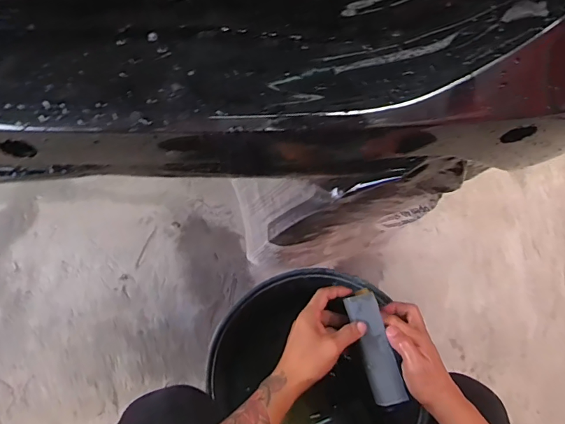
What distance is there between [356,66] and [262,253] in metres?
0.322

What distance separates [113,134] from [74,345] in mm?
717

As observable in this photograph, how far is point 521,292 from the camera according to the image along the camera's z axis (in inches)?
39.28

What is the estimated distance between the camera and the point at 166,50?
34.9cm

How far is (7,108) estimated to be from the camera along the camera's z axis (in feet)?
1.104

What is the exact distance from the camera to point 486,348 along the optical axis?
939 millimetres

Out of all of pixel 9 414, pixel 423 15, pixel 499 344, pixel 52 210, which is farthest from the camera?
pixel 52 210

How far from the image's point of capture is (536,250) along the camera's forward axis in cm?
104.6

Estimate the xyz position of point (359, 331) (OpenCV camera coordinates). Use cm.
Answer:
(9.8, 15.2, 55.5)

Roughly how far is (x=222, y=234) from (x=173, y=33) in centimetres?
70.9

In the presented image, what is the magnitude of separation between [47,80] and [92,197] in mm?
790

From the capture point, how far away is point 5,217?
1020 millimetres

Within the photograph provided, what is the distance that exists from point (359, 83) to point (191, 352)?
73.1 cm

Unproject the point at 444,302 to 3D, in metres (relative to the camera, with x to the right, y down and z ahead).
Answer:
(0.362, 0.202, 0.971)

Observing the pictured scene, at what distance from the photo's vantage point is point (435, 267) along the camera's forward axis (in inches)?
39.39

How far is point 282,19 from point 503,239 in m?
0.916

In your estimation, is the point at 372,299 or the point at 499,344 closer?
the point at 372,299

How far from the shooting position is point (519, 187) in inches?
43.78

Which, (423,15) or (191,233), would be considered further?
(191,233)

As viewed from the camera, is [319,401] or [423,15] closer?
[423,15]

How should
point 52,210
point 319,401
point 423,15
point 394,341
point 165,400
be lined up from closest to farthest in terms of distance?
point 423,15 → point 165,400 → point 394,341 → point 319,401 → point 52,210

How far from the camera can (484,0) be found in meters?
0.338

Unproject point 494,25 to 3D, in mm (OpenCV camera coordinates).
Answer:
(162, -142, 331)
